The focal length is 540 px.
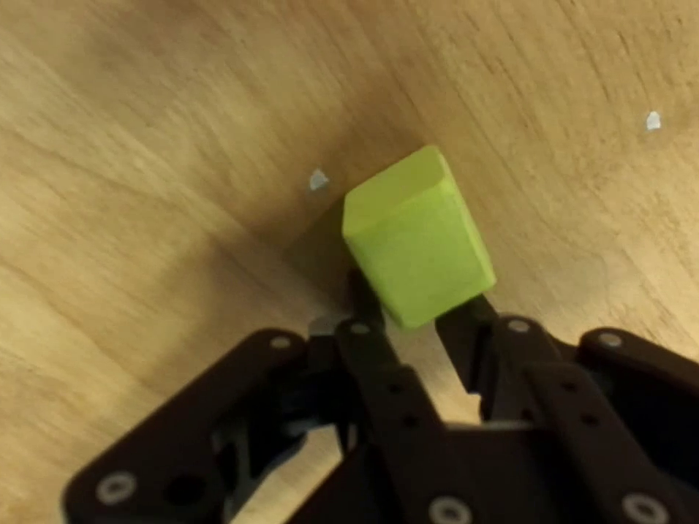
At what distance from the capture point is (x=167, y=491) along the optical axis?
7.9 centimetres

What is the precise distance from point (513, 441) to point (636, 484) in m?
0.02

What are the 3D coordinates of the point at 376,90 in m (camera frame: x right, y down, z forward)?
(0.007, -0.047, 0.147)

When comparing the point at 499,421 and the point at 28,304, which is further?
the point at 28,304

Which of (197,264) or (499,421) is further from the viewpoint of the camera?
(197,264)

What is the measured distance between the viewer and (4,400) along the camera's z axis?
16.7 cm

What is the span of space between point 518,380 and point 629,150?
93 millimetres

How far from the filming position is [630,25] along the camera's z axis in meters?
0.15

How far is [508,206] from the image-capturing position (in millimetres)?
167

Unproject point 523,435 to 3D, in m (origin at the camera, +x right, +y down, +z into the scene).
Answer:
(0.031, 0.031, 0.097)

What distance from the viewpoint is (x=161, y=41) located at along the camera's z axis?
0.13 m

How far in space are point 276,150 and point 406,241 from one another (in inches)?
1.84

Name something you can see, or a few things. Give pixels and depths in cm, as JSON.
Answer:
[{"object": "cube", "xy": [420, 242], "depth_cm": 13.2}, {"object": "worktop", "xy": [32, 180], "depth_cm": 14.2}]

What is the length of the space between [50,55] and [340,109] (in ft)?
0.24

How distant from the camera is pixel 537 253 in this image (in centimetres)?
17.6

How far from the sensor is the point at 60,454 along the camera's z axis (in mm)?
179

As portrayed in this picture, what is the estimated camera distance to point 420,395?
0.314ft
